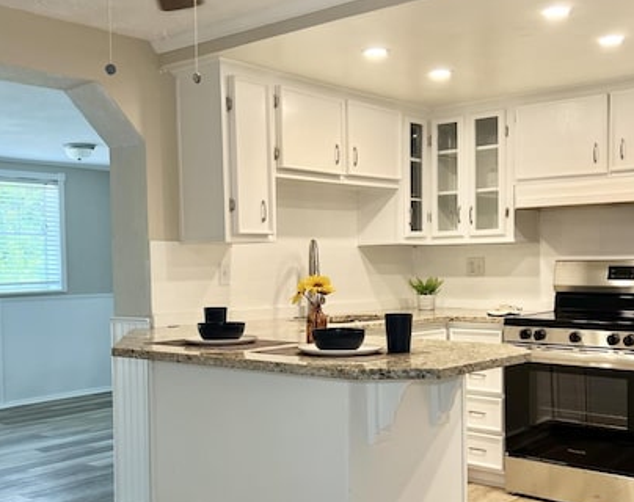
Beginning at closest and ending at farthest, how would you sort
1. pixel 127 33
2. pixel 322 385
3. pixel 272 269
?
pixel 322 385 < pixel 127 33 < pixel 272 269

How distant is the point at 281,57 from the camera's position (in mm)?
3557

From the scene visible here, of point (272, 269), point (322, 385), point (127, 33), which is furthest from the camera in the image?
point (272, 269)

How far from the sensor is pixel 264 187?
147 inches

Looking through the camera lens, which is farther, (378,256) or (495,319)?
(378,256)

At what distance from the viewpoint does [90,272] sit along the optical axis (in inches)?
299

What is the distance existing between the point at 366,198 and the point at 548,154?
45.4 inches

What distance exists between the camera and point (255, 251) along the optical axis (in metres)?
4.15

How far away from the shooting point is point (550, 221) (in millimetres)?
4503

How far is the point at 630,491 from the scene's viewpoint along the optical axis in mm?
3475

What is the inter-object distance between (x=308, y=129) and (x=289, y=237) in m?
0.68

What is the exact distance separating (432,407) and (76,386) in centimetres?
569

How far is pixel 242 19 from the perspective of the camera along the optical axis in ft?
10.9

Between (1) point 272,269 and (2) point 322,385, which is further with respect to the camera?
(1) point 272,269

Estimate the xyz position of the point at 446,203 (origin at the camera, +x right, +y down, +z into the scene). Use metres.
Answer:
(0.82, -0.30, 4.74)

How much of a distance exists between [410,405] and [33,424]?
4.62 meters

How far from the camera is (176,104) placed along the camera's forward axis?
3.79 meters

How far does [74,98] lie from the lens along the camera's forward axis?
3662 millimetres

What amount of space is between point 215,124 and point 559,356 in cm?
206

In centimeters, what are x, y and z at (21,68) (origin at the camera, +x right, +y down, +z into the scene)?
(-124, -77, 325)

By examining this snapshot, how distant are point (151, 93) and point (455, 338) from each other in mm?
2121

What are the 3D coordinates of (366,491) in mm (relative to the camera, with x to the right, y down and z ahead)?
(150, 729, 2240)

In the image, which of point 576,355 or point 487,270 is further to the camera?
point 487,270
